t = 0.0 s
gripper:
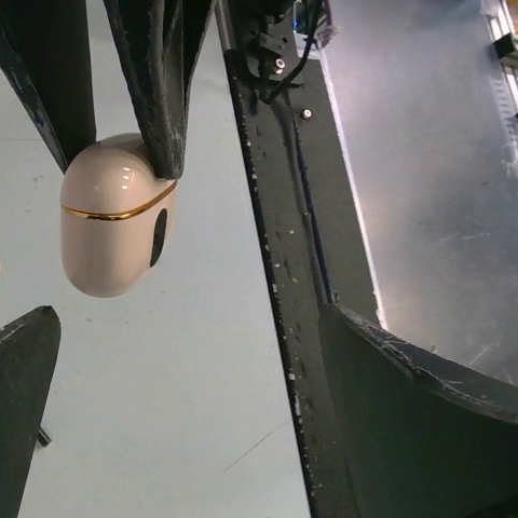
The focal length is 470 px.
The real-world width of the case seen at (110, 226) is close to 31 mm.
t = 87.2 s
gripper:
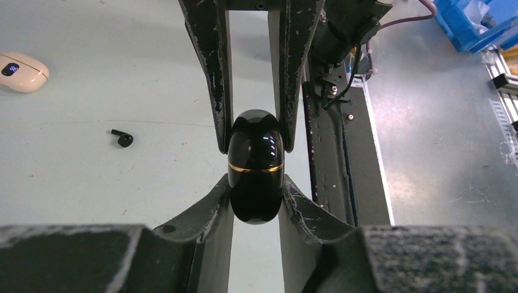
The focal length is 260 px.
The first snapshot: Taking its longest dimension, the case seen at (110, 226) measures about 44 mm.
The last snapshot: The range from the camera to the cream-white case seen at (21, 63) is 313 mm.
